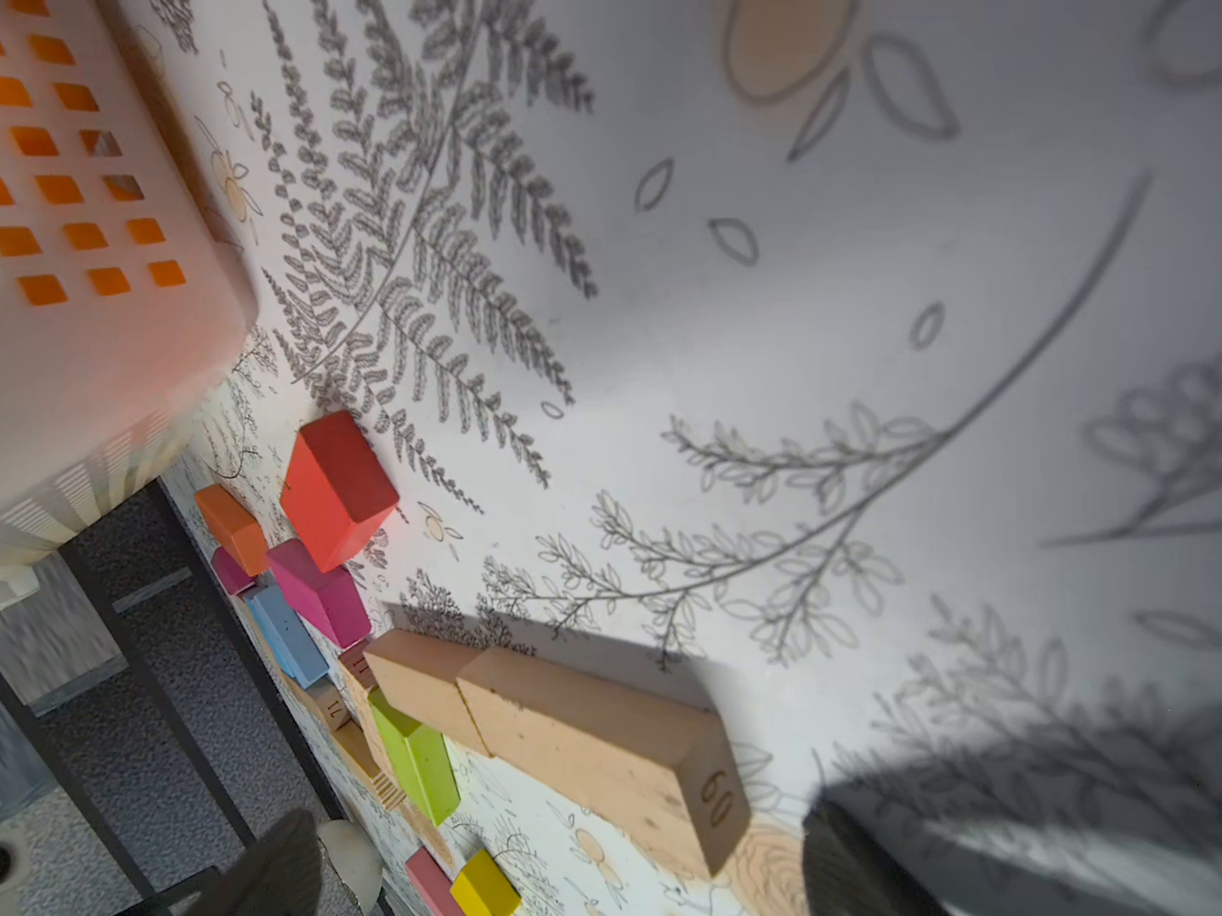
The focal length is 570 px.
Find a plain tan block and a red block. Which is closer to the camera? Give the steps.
Plain tan block: at (625, 749), depth ≈ 10.8 cm
Red block: at (341, 497), depth ≈ 15.8 cm
Comparison: 10.8 < 15.8
Closer: plain tan block
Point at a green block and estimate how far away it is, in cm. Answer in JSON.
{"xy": [415, 745], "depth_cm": 23.1}
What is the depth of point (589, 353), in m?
0.09
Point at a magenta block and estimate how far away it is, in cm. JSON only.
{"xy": [432, 883], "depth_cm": 37.3}
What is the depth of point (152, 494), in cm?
59.3
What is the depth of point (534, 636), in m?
0.14
